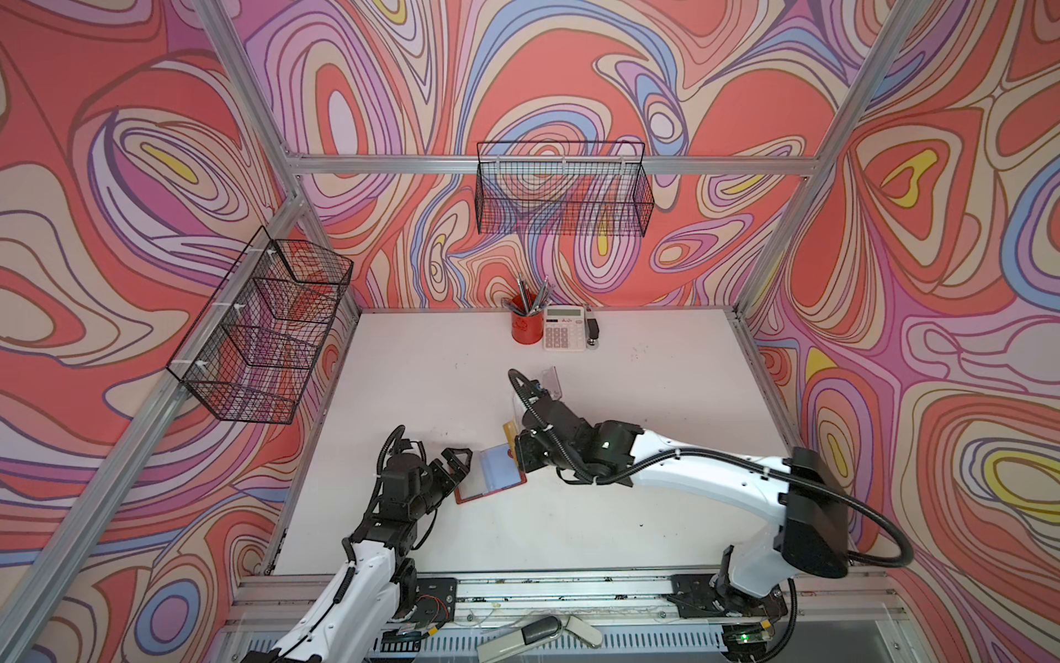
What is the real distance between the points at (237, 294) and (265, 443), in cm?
32.7
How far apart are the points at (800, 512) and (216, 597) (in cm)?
91.5
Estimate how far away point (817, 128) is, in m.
0.89
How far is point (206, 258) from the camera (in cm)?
70.9
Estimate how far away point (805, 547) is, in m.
0.44
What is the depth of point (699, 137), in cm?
91.0
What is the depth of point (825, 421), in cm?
93.1
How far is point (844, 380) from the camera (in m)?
0.86
